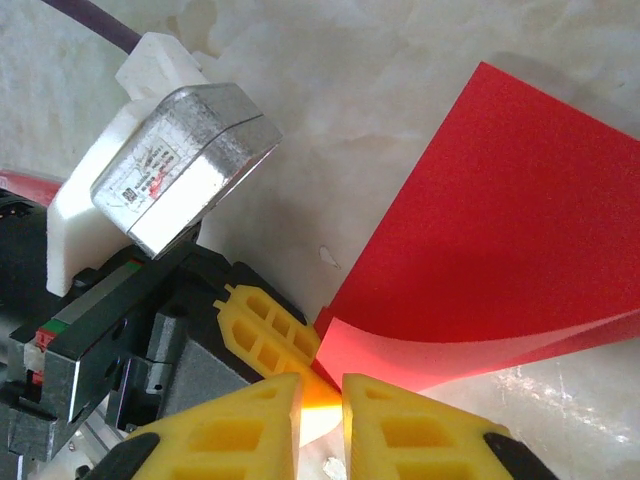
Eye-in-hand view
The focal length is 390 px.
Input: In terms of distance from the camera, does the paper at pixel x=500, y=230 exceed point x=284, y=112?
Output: no
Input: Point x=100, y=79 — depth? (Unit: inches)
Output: 9.7 in
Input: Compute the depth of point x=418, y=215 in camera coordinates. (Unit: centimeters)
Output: 12.9 cm
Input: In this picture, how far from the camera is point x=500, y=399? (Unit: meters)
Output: 0.125 m
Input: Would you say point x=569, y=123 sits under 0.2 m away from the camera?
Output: yes
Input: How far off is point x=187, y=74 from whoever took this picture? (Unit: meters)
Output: 0.098 m
